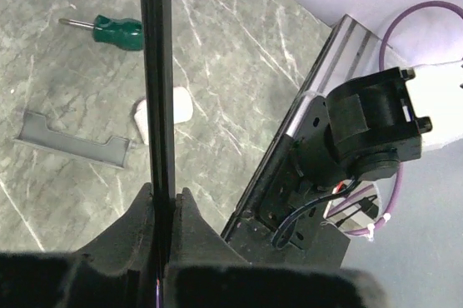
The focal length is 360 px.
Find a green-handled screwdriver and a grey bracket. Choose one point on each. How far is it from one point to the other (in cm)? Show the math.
Green-handled screwdriver: at (120, 32), depth ≈ 38.8 cm
Grey bracket: at (107, 153), depth ≈ 35.5 cm
Difference across the image ≈ 13.0 cm
Depth difference = 38.8 - 35.5 = 3.3 cm
Total distance = √(difference across the image² + depth difference²) = √(13.0² + 3.3²) = 13.4 cm
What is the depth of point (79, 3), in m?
0.415
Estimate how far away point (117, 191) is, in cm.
34.7
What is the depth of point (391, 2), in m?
0.527
